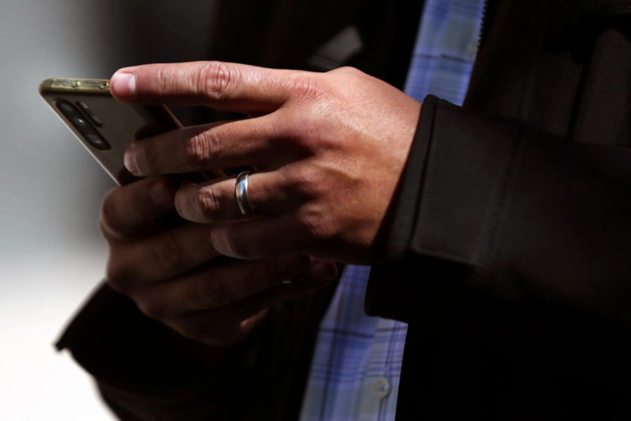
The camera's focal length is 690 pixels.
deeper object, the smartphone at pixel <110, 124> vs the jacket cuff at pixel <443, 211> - the smartphone
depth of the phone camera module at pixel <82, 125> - 37 centimetres
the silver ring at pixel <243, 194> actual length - 2 centimetres
